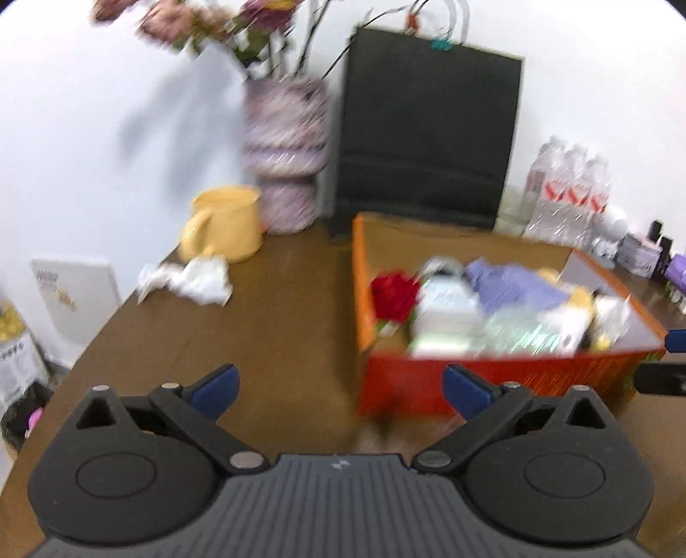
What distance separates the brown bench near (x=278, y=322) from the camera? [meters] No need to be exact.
0.32
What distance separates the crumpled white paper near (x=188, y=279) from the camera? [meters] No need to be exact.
0.34
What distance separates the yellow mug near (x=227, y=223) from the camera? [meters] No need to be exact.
0.39
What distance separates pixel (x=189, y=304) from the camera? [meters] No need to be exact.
0.33
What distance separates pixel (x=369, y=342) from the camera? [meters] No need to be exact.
0.19
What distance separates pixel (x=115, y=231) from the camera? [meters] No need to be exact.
0.64
